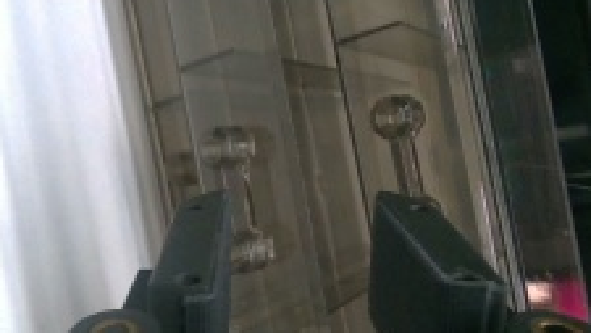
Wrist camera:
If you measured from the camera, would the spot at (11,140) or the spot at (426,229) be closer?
From the camera's viewpoint, the closer of the spot at (11,140) and the spot at (426,229) is the spot at (426,229).
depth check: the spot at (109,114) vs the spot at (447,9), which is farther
From the camera's viewpoint, the farther of the spot at (109,114) and the spot at (447,9) is the spot at (109,114).
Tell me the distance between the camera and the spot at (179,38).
The distance between the lens and the spot at (179,38) is 0.180 m.
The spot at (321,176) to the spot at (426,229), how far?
The 3D distance between the spot at (321,176) and the spot at (426,229) comes to 0.076 m.
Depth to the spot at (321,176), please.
The spot at (321,176) appears at a camera distance of 0.159 m.
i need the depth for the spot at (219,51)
The photo places the spot at (219,51) at a depth of 0.173 m.
